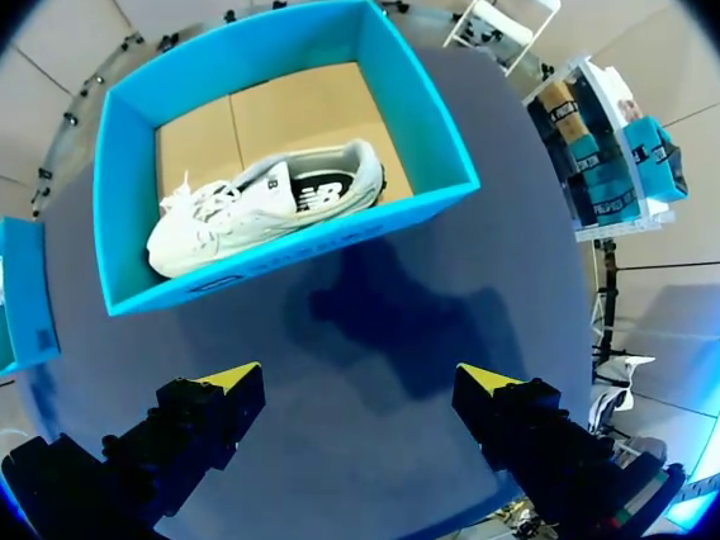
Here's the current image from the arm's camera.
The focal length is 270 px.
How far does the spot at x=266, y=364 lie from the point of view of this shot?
Around 32.1 centimeters
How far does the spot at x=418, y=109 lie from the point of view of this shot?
Around 24.7 centimeters
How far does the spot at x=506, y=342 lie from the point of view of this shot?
Around 36.3 centimeters
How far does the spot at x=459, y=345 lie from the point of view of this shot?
Around 35.3 centimeters
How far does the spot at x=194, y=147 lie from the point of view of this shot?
Around 31.1 centimeters
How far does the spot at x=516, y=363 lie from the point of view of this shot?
Around 36.5 centimeters
